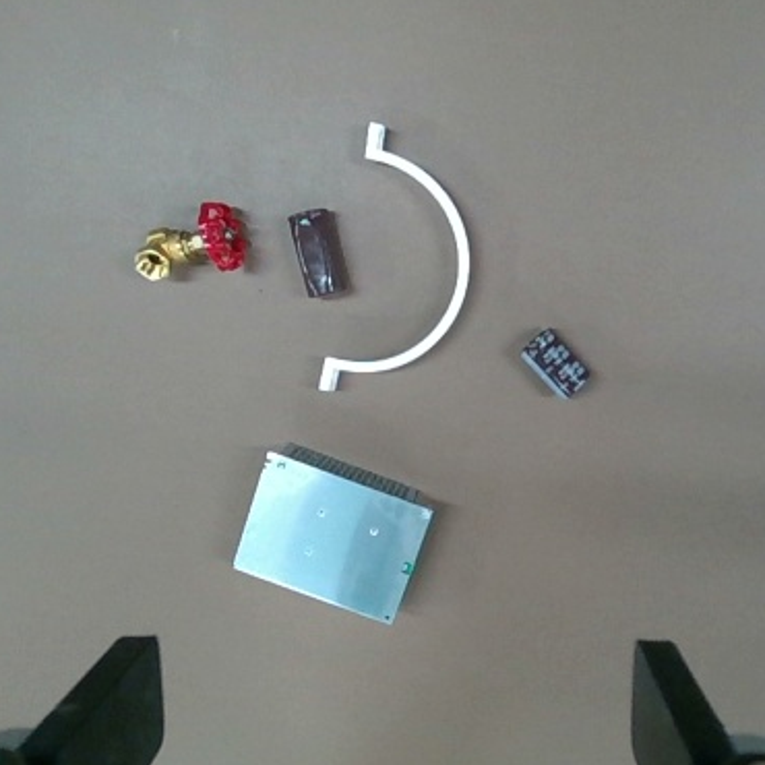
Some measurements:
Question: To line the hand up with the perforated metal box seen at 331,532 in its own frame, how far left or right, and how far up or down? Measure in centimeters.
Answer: left by 8 / down by 9

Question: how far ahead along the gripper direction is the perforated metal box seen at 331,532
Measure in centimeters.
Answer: 43

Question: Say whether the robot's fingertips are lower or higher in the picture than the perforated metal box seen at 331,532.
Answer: lower

